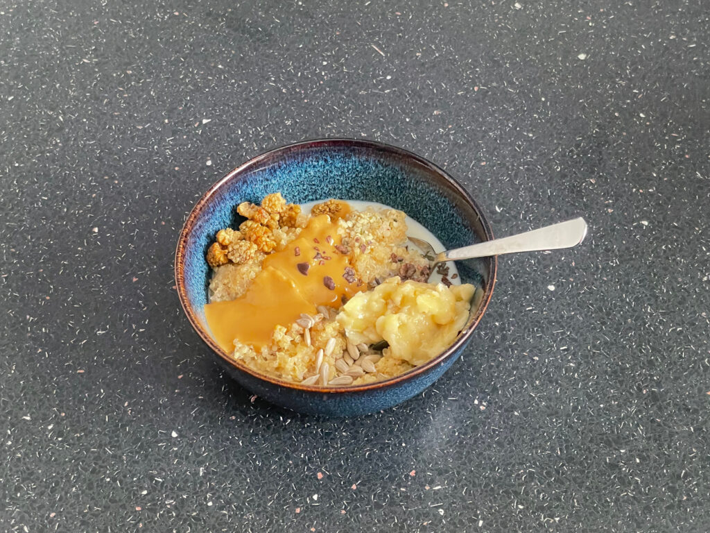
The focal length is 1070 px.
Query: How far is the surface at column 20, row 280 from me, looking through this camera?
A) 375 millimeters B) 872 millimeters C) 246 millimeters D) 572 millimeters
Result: D) 572 millimeters
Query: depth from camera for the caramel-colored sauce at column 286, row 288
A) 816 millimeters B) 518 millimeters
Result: B) 518 millimeters
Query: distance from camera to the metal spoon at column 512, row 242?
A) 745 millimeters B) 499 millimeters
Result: B) 499 millimeters
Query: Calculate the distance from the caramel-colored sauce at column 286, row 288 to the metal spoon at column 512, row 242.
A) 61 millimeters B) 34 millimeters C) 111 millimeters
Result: C) 111 millimeters
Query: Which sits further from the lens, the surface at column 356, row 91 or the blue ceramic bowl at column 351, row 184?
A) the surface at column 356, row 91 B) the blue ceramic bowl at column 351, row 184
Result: A) the surface at column 356, row 91
